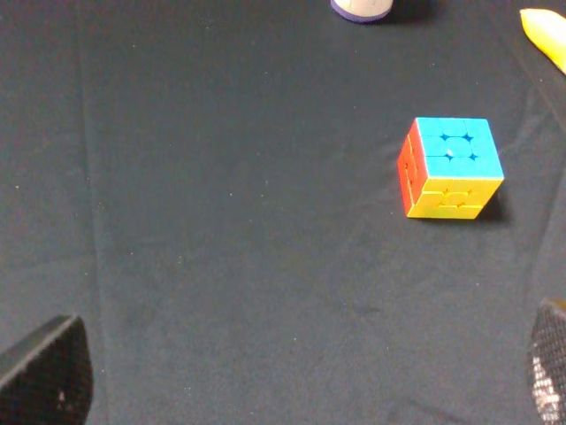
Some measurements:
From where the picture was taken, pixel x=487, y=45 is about 0.54 metres away.
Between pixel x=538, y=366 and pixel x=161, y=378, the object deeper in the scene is pixel x=161, y=378.
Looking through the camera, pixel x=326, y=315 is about 0.37 metres away.
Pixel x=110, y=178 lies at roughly 0.41 metres from the camera.
